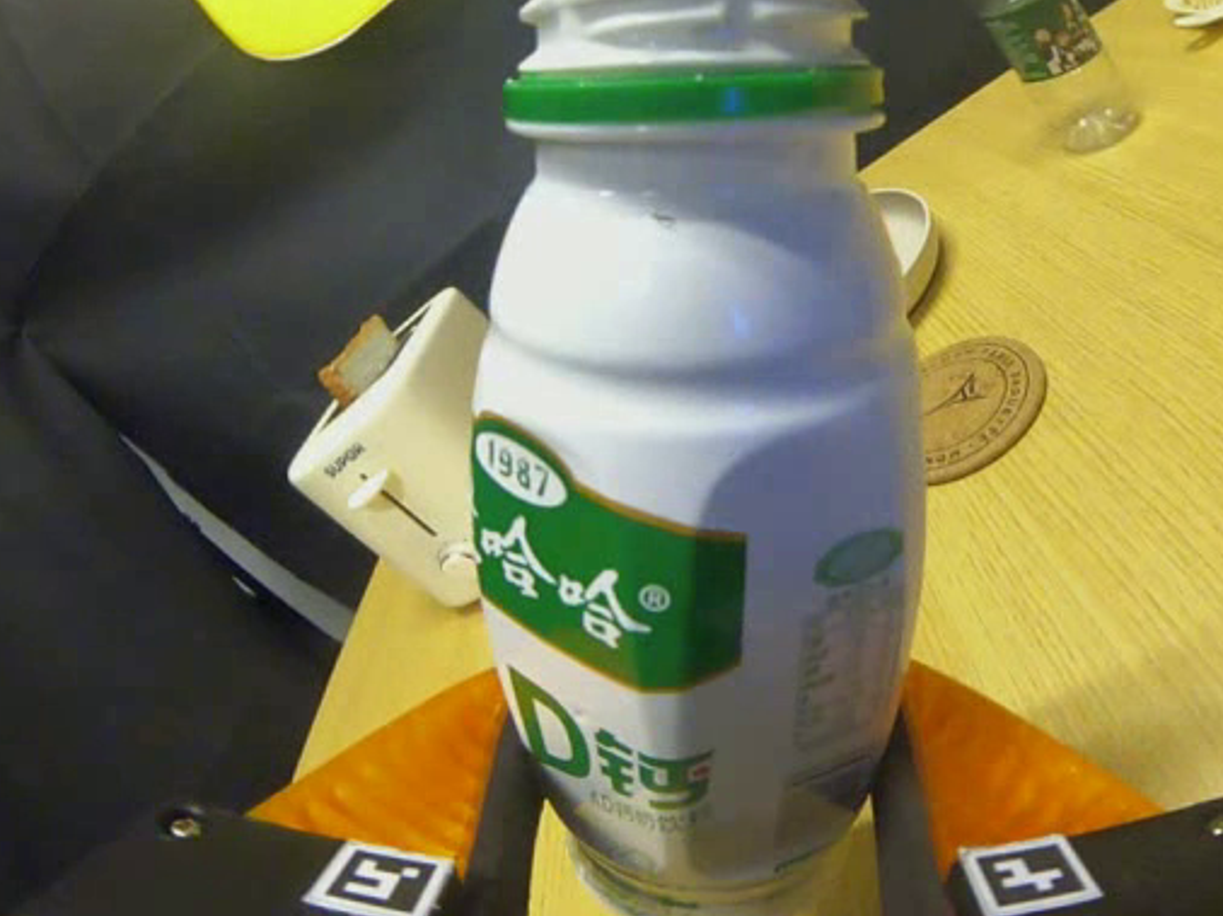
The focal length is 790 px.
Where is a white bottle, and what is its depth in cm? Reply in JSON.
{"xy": [690, 395], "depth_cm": 7.2}
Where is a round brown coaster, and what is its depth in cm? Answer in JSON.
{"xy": [980, 375], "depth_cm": 35.0}
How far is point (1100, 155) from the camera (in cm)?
43.6
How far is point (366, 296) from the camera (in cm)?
72.6
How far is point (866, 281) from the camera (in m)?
0.08
